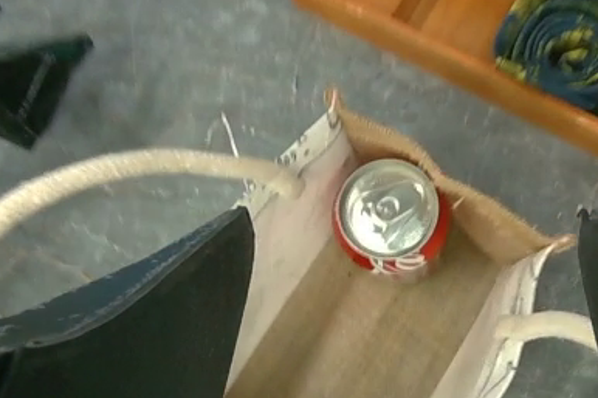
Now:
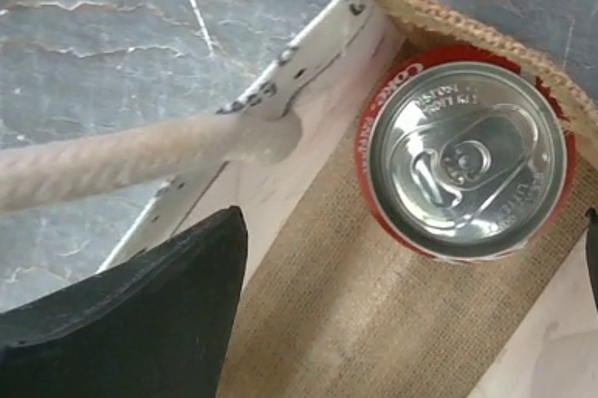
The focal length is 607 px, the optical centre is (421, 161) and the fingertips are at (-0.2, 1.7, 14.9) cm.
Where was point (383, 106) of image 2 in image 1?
[347, 184]
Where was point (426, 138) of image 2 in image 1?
[368, 198]
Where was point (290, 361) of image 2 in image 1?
out of view
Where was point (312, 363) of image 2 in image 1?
out of view
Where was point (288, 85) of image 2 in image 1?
[301, 159]
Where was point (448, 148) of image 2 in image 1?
[379, 202]
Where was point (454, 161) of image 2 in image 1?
[382, 209]
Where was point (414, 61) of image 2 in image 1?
[363, 164]
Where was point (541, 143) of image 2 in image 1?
[425, 199]
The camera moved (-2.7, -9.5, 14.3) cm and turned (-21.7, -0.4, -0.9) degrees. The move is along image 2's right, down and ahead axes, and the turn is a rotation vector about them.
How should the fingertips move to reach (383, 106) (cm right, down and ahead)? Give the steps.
Same point in image 1: (347, 184)
Lens distortion: small
With the camera's turn undone = (347, 184) rotated by (21.7, 0.4, 0.9) degrees = (349, -55)
Disparity in y = -55 - 106 = -161 px
Pixels from centre = -55 - 161 = -216 px
Depth = (focal length × move down - pixels from centre × move ahead) / disparity = (607 × (-9.5) - (-216) × 14.3) / (-161) = (-5766.5 - (-3088.8)) / (-161) = -2677.7 / (-161) = 16.6 cm
Right of the camera = (x - centre x) × depth / focal length = (383 - 421) × 16.6 / 607 = -1.0 cm
Down from the camera = (y - centre y) × depth / focal length = (106 - 161) × 16.6 / 607 = -1.5 cm
From the fingertips = (right, down, depth) - fingertips = (-1.0, -1.5, 16.6) - (-0.2, 1.7, 14.9) = (-0.8, -3.2, 1.7) cm
Between the fingers? no
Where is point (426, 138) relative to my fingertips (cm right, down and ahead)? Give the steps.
Same point in image 1: (368, 198)
Lens distortion: small
With the camera's turn undone = (368, 198) rotated by (21.7, 0.4, 0.9) degrees = (371, -40)
Disparity in y = -40 - 138 = -178 px
Pixels from centre = -40 - 161 = -201 px
Depth = (focal length × move down - pixels from centre × move ahead) / disparity = (607 × (-9.5) - (-201) × 14.3) / (-178) = (-5766.5 - (-2874.3)) / (-178) = -2892.2 / (-178) = 16.2 cm
Right of the camera = (x - centre x) × depth / focal length = (426 - 421) × 16.2 / 607 = 0.1 cm
Down from the camera = (y - centre y) × depth / focal length = (138 - 161) × 16.2 / 607 = -0.6 cm
From the fingertips = (right, down, depth) - fingertips = (0.1, -0.6, 16.2) - (-0.2, 1.7, 14.9) = (0.3, -2.3, 1.3) cm
Between the fingers? no
